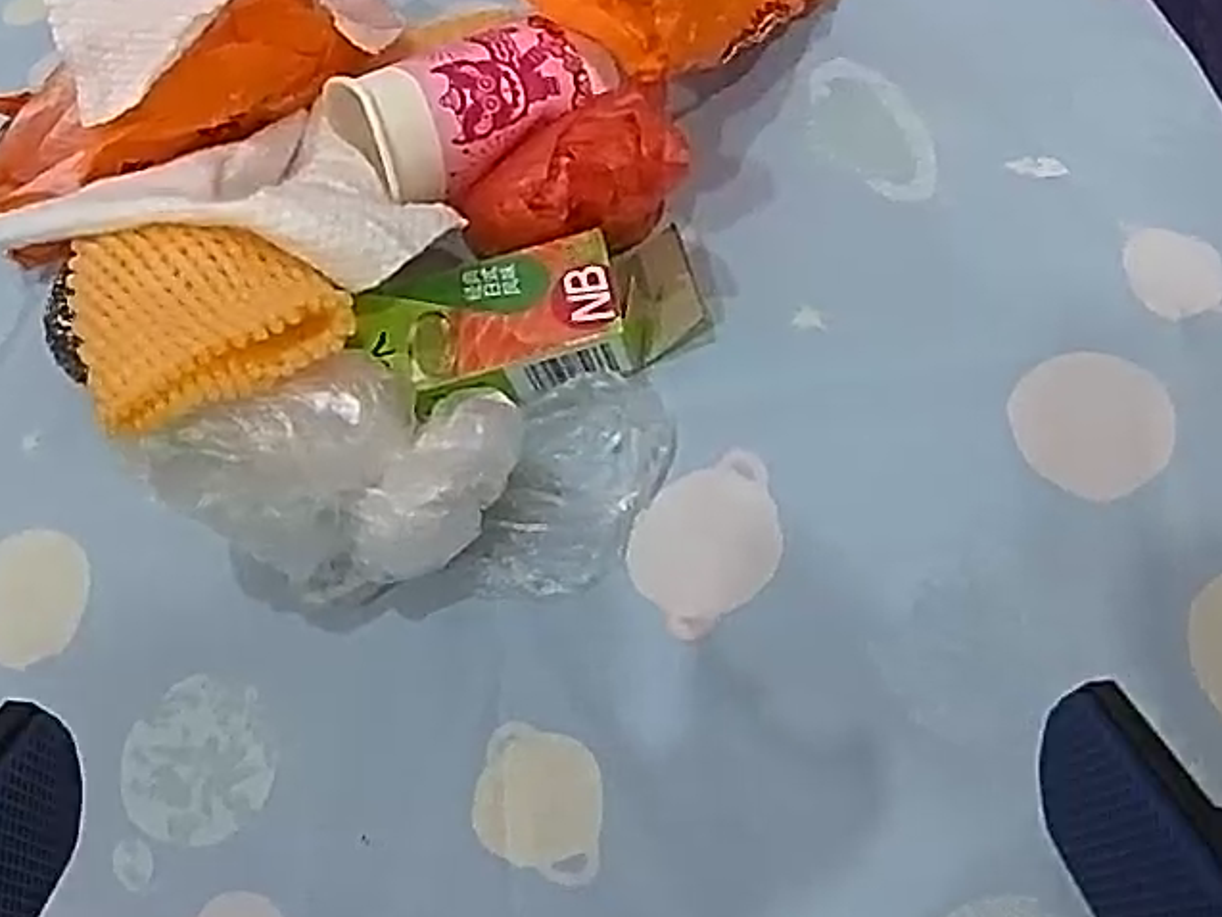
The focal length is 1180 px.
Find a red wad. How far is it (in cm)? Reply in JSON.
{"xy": [578, 175], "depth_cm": 34.2}
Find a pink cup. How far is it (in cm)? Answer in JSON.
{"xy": [482, 98], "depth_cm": 34.6}
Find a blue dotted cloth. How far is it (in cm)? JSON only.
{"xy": [933, 645], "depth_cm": 27.4}
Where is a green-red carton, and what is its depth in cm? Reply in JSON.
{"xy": [530, 309], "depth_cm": 33.0}
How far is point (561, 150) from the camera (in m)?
0.343
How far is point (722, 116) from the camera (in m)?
0.399
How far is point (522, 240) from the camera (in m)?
0.348
